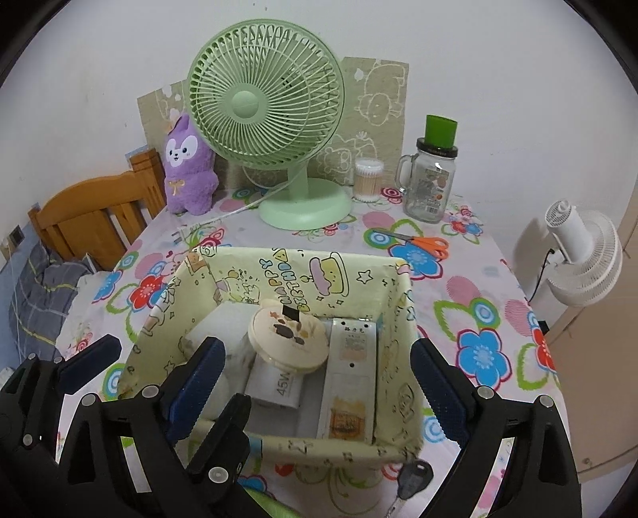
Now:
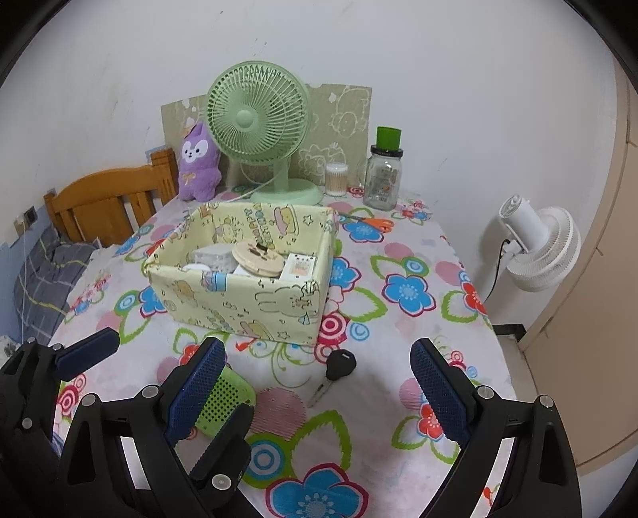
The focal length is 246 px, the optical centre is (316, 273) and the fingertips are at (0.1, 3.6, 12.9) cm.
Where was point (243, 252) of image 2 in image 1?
[267, 337]
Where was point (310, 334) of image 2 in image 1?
[383, 458]
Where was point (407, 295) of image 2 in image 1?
[483, 363]
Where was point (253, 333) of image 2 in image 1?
[299, 460]
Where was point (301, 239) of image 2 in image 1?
[352, 300]
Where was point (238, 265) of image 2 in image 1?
[263, 362]
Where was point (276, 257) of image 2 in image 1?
[315, 328]
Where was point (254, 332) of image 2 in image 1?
[302, 461]
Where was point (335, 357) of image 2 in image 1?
[409, 472]
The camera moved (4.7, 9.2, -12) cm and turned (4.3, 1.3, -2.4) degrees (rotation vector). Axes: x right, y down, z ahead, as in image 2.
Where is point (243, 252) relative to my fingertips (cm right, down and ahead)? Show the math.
Match in image 1: (267, 337)
Lens distortion: small
Without the rotation = (267, 337) rotated by (-4.3, -1.3, 2.4) degrees = (257, 355)
Shift in y = 355 - 252 = 103 px
Pixels from centre = 355 - 273 = 82 px
Depth = (focal length × move down - pixels from centre × move ahead) / shift = (246 × 9.2 - 82 × (-12)) / 103 = (2263.2 - (-984)) / 103 = 3247.2 / 103 = 31.5 cm
Right of the camera ≈ -9.6 cm
Down from the camera ≈ -2.8 cm
From the fingertips = (right, down, depth) - fingertips = (-9.6, -2.8, 31.5) - (0.1, 3.6, 12.9) = (-9.7, -6.4, 18.6) cm
Is that point where the fingertips would close? no
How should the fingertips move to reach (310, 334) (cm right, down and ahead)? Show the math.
Match in image 1: (383, 458)
Lens distortion: too large to triangulate
Depth ≈ 24.6 cm
Right of the camera ≈ -0.6 cm
Down from the camera ≈ 6.3 cm
From the fingertips = (right, down, depth) - fingertips = (-0.6, 6.3, 24.6) - (0.1, 3.6, 12.9) = (-0.7, 2.7, 11.7) cm
Is that point where the fingertips would close? no
